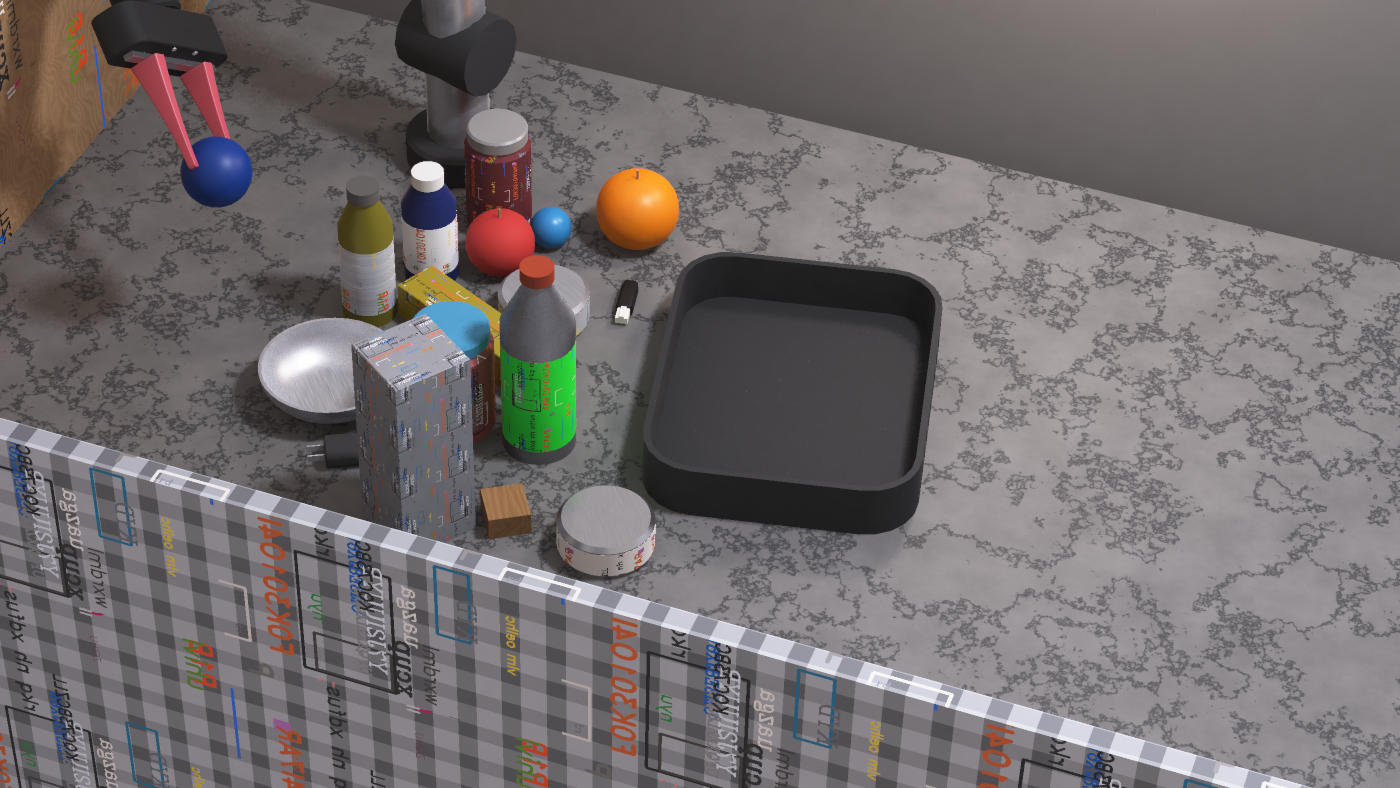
What's the depth of the bottle located at (538, 368) in this frame? Tell me briefly. -> Looks like 2.76 metres.
What's the distance from my viewpoint to the bowl located at (314, 369)? Answer in a sentence. -> It's about 2.92 metres away.
Please compute the straight-line distance between the bowl located at (314, 369) and the bottle located at (538, 368). Answer in a sentence. -> I get 0.26 metres.
Estimate depth: the ball located at (551, 227). Tell me briefly. -> Depth: 3.04 metres.
Camera-to-pixel (595, 168) range? Tell me briefly. -> Roughly 3.16 metres.
What is the distance between the ball located at (551, 227) and pixel (595, 168), measured point to point? Tell me briefly. -> Straight line: 0.14 metres.
how far away is pixel (507, 494) from the camera in this shot
Tell me briefly. -> Roughly 2.78 metres.
